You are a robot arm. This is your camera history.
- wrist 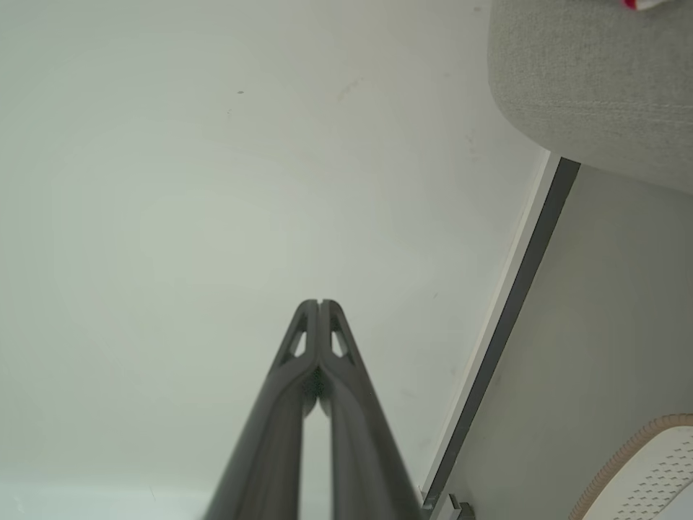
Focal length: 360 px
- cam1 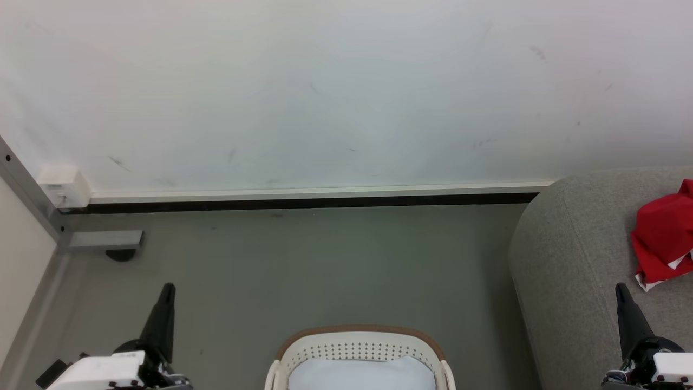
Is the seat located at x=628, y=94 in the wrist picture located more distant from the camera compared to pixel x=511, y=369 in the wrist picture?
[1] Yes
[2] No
2
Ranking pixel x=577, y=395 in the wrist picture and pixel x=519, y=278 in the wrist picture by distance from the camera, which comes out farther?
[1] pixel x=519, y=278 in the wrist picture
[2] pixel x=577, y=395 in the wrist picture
1
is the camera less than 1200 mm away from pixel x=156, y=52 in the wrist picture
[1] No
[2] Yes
2
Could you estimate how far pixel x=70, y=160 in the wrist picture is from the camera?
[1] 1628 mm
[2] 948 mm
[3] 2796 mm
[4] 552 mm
4
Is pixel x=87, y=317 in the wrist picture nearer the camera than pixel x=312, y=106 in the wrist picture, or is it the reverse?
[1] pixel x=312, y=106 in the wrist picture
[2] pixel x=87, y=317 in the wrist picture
1
